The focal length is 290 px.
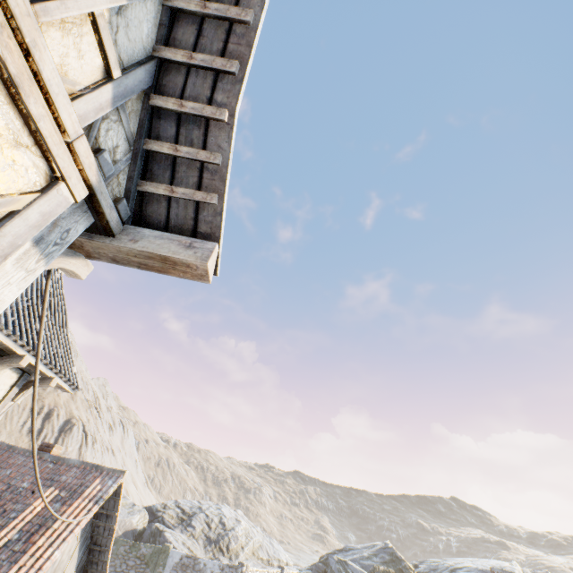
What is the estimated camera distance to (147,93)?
239 cm

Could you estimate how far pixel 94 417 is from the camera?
59.5 m

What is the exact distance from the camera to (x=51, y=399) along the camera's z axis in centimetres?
5150

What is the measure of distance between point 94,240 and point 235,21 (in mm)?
2144

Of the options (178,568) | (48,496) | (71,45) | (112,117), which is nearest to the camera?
(71,45)

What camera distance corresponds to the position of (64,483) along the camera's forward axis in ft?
27.9

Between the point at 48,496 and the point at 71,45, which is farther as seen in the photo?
the point at 48,496

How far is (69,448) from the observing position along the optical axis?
45.2m

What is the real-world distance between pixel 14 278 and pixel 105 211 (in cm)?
73

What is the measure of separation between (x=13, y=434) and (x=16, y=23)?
58738 mm

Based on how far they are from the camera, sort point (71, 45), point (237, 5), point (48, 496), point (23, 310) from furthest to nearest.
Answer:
point (48, 496)
point (23, 310)
point (237, 5)
point (71, 45)

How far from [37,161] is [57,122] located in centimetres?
25

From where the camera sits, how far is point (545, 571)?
2772cm

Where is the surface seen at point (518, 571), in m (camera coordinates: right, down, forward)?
(22.64, 27.79, 27.92)

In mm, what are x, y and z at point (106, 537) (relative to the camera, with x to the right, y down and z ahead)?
(-5943, 8273, 9438)

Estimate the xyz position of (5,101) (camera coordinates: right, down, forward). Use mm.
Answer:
(-1397, -920, 1426)

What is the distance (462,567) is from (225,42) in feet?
146

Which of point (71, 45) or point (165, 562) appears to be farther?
point (165, 562)

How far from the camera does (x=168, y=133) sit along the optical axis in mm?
2447

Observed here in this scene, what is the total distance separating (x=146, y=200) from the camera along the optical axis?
250cm

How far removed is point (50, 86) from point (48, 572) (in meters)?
12.1

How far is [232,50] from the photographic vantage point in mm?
2402

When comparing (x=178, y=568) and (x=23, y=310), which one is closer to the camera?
(x=23, y=310)
